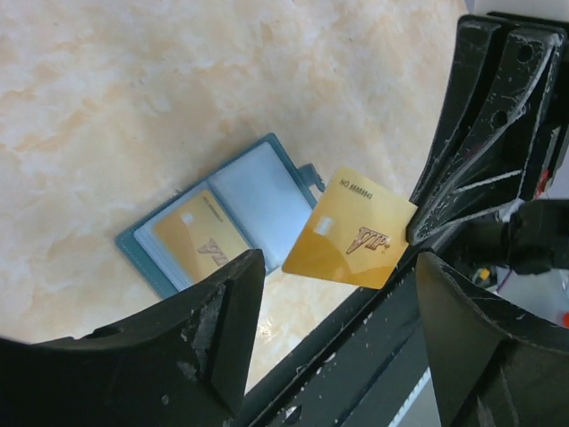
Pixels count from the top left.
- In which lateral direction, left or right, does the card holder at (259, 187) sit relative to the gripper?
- Left, as far as I can tell.
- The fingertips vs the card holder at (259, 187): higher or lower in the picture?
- The fingertips are lower in the picture.
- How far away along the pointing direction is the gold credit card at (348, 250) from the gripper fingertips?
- It's 2.7 cm.
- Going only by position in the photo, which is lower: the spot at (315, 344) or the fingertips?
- The spot at (315, 344) is lower in the photo.
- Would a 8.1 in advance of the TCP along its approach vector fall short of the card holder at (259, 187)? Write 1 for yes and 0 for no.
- 0
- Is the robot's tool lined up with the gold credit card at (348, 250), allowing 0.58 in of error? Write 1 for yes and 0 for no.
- 0
